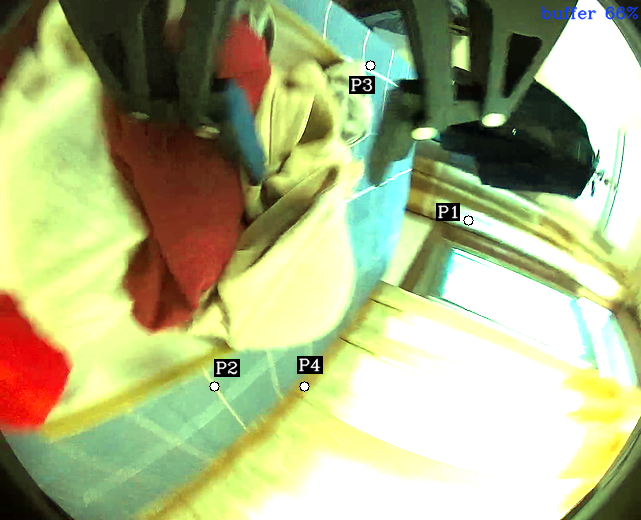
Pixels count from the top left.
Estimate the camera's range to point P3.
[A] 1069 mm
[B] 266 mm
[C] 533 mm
[B] 266 mm
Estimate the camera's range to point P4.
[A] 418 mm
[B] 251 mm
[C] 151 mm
[A] 418 mm
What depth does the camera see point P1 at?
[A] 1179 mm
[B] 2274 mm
[A] 1179 mm
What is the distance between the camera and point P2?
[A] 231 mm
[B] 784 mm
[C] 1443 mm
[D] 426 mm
[A] 231 mm
